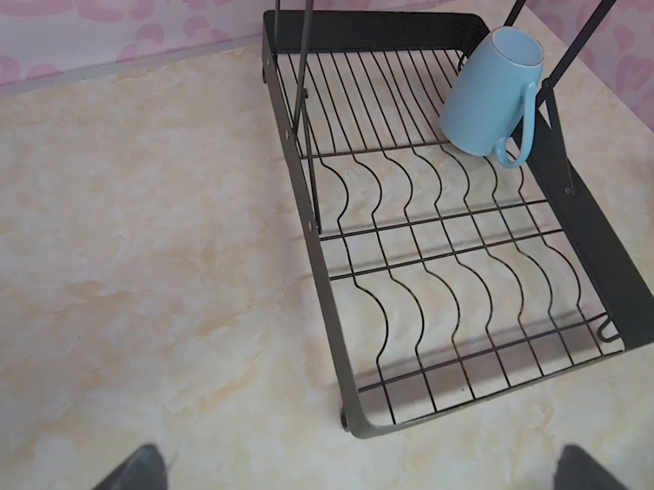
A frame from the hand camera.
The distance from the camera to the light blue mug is 41 cm.
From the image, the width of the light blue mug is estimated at 8 cm.
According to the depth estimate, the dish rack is 40 cm from the camera.
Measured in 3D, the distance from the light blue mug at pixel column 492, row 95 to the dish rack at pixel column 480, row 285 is 18 cm.
